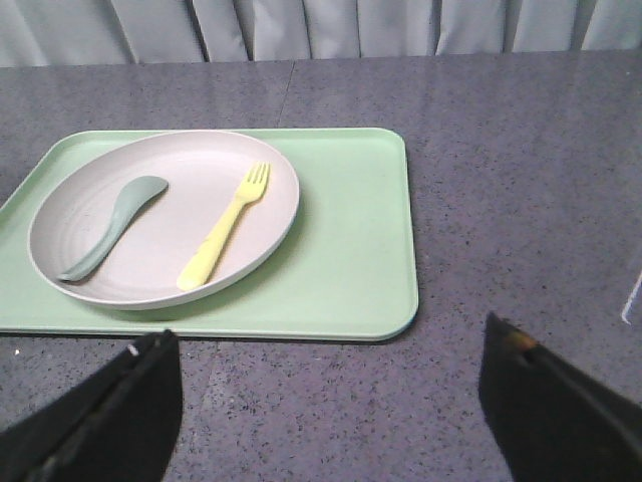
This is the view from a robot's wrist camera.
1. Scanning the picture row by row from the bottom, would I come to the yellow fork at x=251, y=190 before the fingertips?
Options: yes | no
no
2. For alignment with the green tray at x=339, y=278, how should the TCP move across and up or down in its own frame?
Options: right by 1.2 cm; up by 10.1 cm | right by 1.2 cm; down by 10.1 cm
right by 1.2 cm; down by 10.1 cm
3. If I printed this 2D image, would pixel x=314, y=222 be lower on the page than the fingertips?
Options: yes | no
no
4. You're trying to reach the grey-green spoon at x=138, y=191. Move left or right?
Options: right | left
left
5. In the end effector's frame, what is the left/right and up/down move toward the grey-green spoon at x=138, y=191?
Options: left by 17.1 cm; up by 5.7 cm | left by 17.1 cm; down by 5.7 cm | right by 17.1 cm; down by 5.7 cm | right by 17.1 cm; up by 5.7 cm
left by 17.1 cm; down by 5.7 cm
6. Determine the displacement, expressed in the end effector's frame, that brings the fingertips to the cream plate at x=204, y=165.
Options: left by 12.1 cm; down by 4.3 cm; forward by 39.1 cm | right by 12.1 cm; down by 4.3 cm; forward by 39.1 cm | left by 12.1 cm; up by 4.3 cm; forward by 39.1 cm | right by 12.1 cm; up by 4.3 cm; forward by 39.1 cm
left by 12.1 cm; down by 4.3 cm; forward by 39.1 cm
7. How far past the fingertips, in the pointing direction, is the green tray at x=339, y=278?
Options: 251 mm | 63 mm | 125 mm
251 mm
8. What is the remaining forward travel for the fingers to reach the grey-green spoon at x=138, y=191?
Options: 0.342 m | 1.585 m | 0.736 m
0.342 m
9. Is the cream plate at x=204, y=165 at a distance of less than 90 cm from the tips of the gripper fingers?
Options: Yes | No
Yes
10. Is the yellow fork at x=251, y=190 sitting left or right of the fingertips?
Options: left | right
left
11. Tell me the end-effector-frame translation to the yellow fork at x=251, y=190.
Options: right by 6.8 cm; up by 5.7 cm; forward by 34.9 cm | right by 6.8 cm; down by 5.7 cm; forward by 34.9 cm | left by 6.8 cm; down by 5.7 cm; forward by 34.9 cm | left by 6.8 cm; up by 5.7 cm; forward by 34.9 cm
left by 6.8 cm; down by 5.7 cm; forward by 34.9 cm
